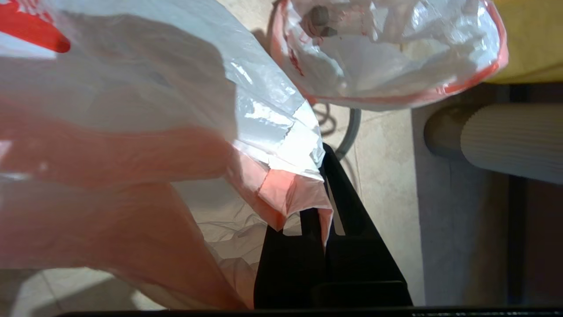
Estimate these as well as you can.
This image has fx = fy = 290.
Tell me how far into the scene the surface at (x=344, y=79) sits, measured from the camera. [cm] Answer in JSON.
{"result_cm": 42.7}
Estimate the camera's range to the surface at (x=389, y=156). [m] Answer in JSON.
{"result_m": 0.691}
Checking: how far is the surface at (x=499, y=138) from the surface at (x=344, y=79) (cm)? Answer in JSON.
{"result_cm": 37.8}
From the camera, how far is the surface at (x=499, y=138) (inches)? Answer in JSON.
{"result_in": 22.3}
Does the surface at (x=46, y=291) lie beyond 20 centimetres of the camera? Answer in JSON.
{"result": true}
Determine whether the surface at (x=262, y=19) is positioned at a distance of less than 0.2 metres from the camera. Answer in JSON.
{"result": false}
